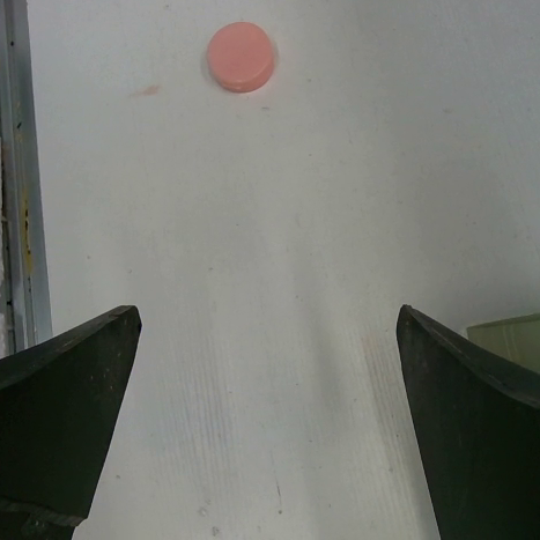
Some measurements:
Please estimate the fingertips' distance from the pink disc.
30.0 centimeters
